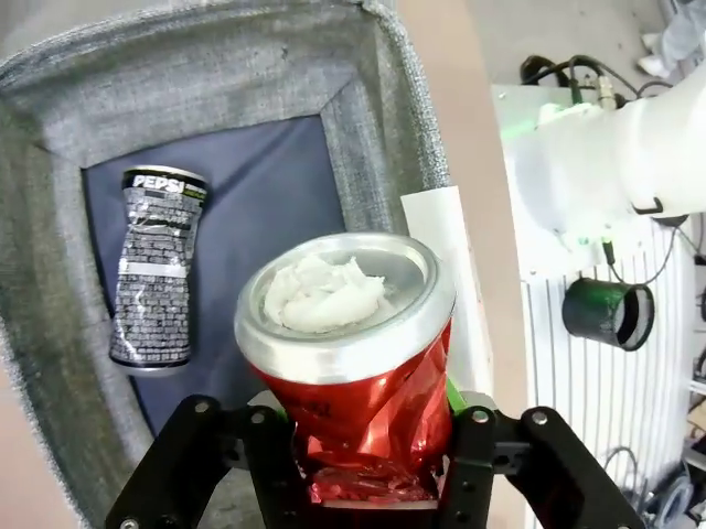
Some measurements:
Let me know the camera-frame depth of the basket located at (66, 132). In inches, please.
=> Approximately 7.4 inches.
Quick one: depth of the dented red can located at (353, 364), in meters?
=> Looks like 0.068 meters.
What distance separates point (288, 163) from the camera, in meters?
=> 0.246 meters, roughly.
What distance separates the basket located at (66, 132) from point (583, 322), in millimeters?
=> Looks like 547 millimeters.
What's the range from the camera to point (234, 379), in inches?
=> Roughly 9.7 inches.
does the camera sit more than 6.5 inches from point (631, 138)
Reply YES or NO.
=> YES.
